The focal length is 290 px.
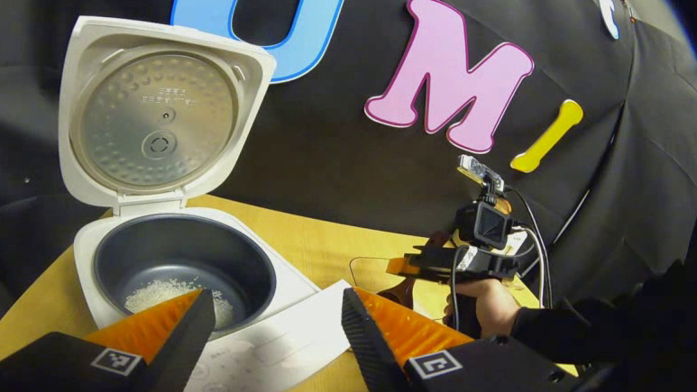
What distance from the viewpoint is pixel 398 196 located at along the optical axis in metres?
0.734

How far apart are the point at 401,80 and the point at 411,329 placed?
1.676ft

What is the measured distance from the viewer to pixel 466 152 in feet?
2.170

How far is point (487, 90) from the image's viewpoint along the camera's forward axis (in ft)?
1.804

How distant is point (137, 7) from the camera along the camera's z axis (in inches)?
11.69

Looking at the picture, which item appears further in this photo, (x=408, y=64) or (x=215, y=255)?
(x=408, y=64)

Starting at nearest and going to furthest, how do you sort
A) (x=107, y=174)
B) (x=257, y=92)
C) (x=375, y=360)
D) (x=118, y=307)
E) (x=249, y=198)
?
1. (x=375, y=360)
2. (x=118, y=307)
3. (x=107, y=174)
4. (x=257, y=92)
5. (x=249, y=198)

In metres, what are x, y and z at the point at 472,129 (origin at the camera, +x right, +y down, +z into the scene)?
(0.297, -0.163, 0.615)

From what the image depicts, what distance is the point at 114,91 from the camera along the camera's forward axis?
18.8 centimetres

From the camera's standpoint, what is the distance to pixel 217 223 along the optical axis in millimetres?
353

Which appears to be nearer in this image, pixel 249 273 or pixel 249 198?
pixel 249 273

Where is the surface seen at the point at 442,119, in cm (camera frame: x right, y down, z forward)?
(21.0, -17.9, 58.5)

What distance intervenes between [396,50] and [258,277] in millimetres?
482

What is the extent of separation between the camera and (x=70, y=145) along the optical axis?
0.592 ft

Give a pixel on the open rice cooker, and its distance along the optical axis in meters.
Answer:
[182, 267], 0.364 meters

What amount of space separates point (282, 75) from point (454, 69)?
0.343 metres

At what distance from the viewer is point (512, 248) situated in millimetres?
731

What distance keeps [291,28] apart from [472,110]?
1.386 ft
